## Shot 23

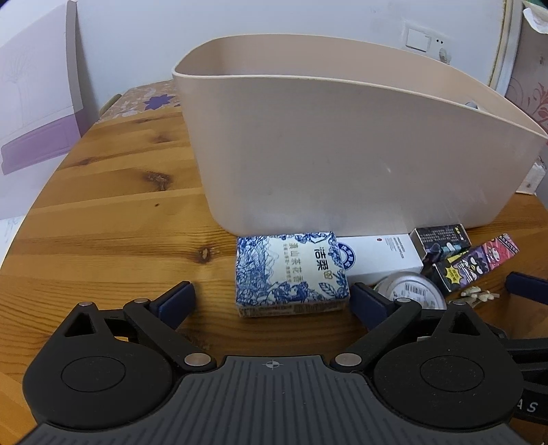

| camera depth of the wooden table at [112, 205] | 8.3 inches |
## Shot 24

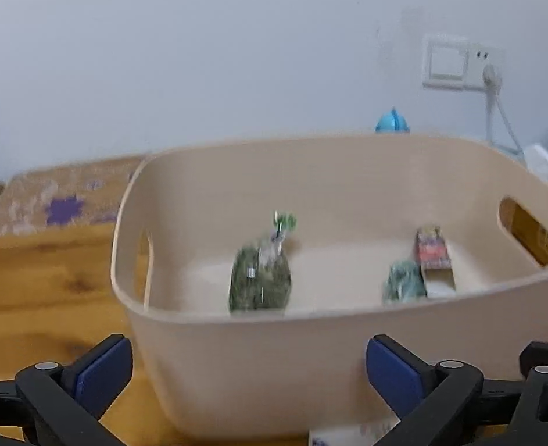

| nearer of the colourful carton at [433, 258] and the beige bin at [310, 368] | The beige bin |
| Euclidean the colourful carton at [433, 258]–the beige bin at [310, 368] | 6.8 inches |
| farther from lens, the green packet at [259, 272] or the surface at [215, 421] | The green packet at [259, 272] |
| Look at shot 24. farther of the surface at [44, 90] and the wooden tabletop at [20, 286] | The surface at [44, 90] |
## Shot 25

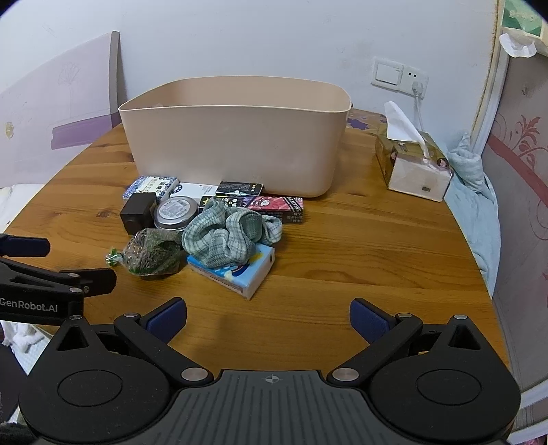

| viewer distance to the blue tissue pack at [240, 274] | 8.2 inches |
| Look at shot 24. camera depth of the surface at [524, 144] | 30.9 inches |
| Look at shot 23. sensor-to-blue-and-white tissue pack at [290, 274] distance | 5.6 inches |
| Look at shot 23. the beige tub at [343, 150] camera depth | 4.5 inches |
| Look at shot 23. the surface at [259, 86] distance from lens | 3.5 inches |
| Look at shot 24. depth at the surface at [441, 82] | 26.9 inches |
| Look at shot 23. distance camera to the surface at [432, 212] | 6.1 inches |
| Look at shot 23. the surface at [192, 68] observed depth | 5.8 inches |
